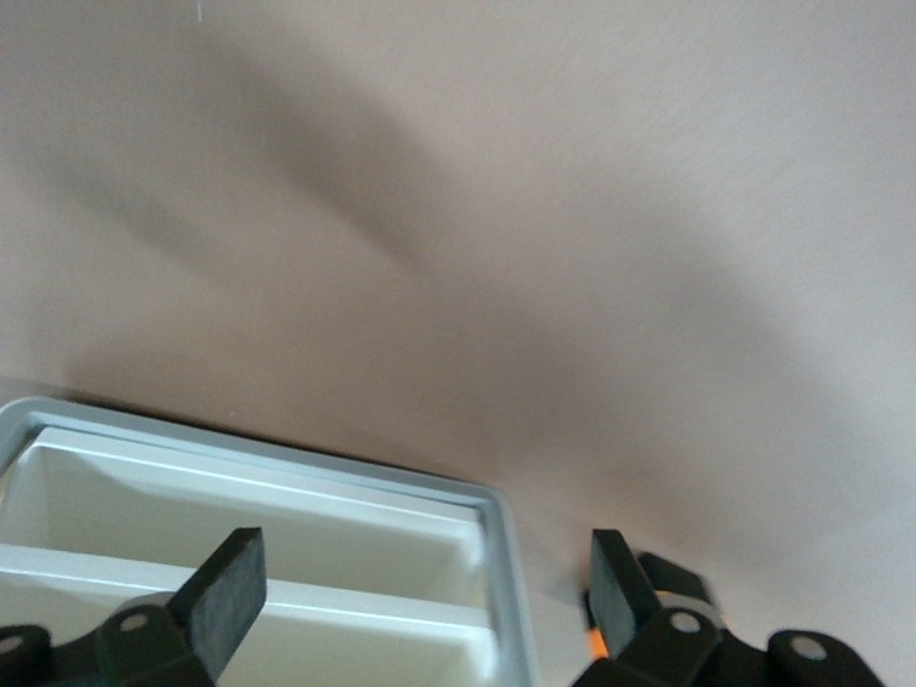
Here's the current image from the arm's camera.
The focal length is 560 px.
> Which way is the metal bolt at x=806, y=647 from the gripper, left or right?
right
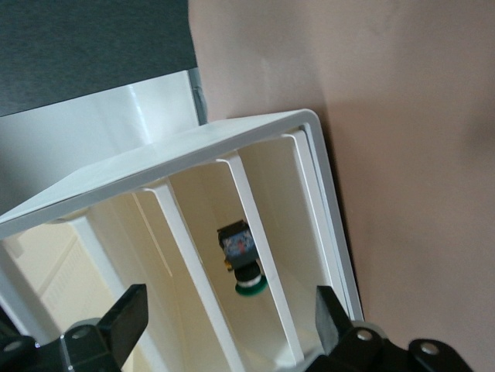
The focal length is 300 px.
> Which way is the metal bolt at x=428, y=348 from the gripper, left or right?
right
